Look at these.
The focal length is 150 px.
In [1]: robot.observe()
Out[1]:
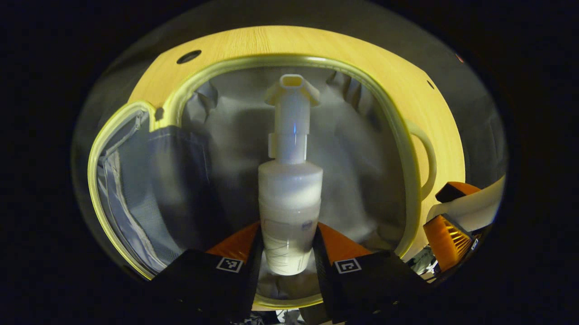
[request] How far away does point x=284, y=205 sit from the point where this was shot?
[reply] About 87 mm.
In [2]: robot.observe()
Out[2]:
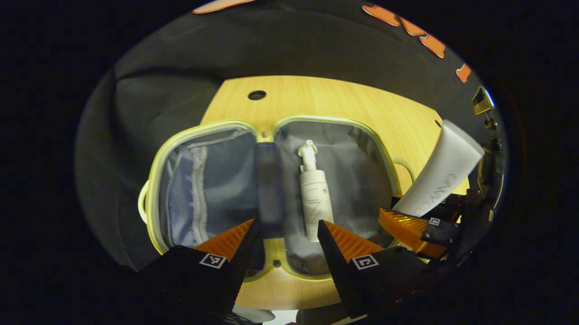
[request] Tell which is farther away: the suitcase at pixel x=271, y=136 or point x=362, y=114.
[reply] Point x=362, y=114.
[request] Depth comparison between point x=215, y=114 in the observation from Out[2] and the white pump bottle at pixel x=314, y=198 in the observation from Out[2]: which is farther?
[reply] Point x=215, y=114 in the observation from Out[2].
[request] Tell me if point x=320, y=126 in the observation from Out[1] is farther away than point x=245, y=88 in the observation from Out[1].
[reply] Yes.
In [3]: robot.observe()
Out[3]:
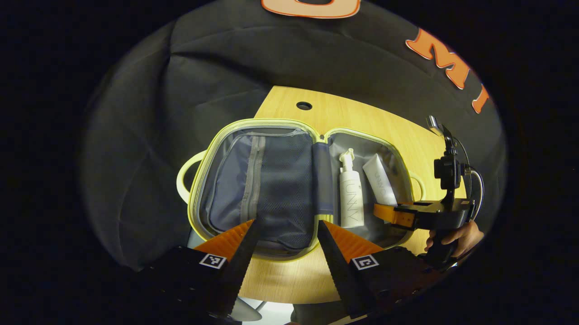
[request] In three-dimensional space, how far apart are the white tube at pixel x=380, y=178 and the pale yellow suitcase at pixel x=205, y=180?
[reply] About 371 mm.
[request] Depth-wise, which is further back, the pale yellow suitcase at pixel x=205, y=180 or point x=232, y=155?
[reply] Point x=232, y=155.
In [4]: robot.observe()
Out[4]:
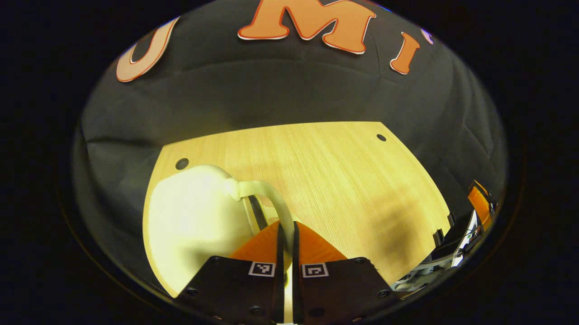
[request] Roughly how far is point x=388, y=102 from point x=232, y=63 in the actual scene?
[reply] About 707 mm.
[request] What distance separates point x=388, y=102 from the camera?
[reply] About 533 mm.
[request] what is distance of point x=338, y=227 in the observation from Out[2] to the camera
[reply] About 123 mm.
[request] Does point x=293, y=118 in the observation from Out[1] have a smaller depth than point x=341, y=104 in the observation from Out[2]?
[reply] Yes.
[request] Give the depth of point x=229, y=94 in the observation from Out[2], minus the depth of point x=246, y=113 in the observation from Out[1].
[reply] 238 mm.
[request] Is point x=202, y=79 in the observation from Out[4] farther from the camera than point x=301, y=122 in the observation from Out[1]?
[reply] Yes.
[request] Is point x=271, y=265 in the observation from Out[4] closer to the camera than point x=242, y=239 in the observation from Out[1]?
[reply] Yes.
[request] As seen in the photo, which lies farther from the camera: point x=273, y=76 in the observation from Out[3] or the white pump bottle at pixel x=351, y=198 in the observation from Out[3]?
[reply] Point x=273, y=76 in the observation from Out[3].
